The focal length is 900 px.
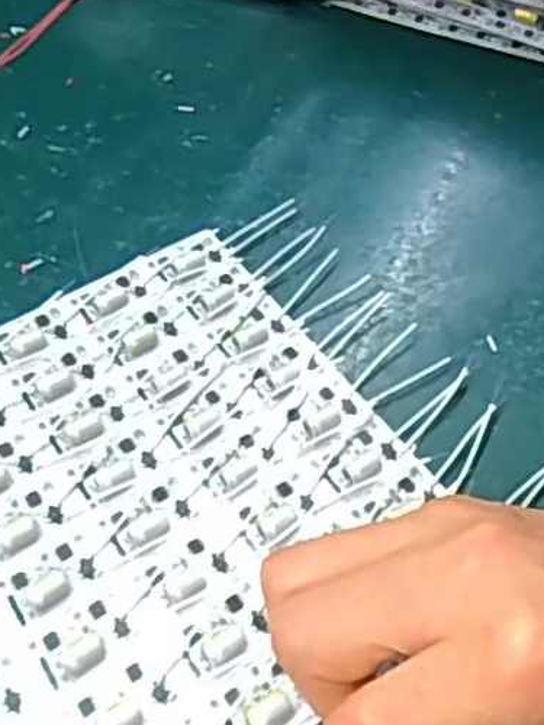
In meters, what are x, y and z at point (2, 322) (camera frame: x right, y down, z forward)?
(-0.105, -0.016, 0.353)

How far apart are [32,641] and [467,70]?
1.099ft

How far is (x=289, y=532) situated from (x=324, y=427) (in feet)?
0.143

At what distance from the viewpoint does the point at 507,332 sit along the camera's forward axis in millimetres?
348

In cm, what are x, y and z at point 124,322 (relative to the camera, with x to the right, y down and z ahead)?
(-5.7, -1.6, 34.8)

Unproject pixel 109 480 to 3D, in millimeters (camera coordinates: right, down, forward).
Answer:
(-54, 39, 308)

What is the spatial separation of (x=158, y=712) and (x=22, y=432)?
10.7cm

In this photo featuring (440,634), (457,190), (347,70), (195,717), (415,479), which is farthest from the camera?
(347,70)

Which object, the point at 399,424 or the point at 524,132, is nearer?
the point at 399,424

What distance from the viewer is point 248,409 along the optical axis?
0.327 meters

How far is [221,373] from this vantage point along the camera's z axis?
335 millimetres

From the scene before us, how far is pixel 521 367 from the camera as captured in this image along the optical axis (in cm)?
33.9

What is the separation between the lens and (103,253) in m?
0.376

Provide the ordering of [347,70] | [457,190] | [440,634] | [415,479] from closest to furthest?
[440,634], [415,479], [457,190], [347,70]

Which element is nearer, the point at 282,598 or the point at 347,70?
the point at 282,598

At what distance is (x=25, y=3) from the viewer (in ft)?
1.587

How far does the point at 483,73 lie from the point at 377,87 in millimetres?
57

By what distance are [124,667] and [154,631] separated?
0.013 m

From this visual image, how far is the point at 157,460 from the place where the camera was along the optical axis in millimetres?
315

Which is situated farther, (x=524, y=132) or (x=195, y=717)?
(x=524, y=132)

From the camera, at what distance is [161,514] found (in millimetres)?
301

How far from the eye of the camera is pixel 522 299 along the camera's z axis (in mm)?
357

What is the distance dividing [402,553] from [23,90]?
32.0 centimetres
